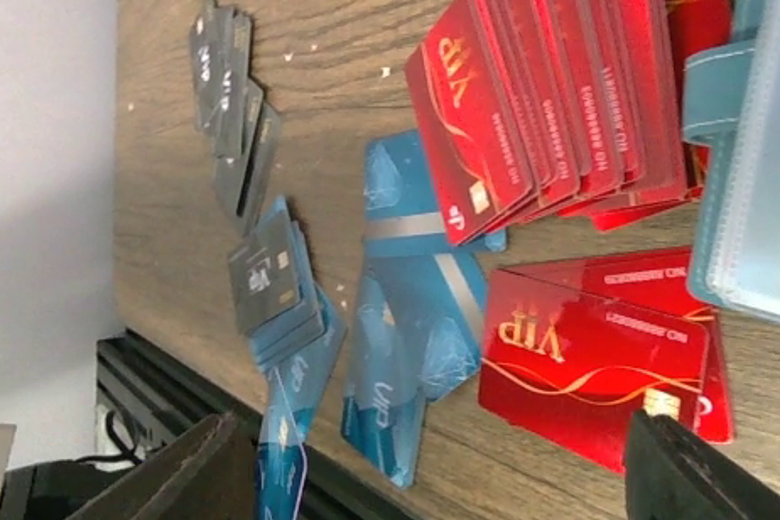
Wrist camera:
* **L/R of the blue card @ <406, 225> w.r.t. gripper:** Left.
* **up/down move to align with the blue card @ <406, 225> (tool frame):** Down: 0.053 m.
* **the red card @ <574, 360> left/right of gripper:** Right.
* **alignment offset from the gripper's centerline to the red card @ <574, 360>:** Right: 0.046 m, then down: 0.065 m.
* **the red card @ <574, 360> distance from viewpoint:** 0.219 m.
